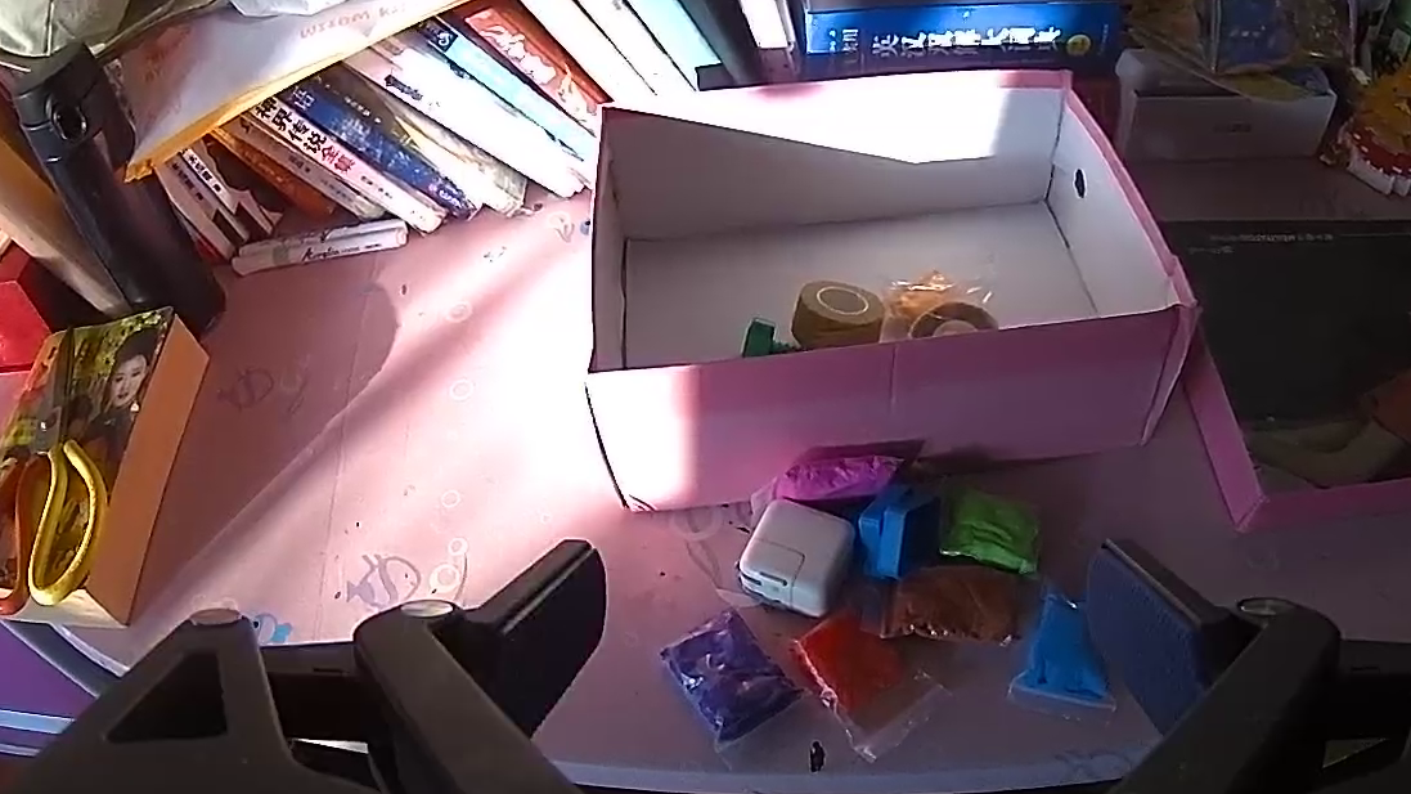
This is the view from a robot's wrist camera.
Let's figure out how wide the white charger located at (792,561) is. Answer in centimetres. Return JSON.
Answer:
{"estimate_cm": 4.6}
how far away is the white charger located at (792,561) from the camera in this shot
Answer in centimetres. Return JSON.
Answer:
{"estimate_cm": 42.8}
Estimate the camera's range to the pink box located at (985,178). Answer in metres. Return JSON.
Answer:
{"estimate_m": 0.612}
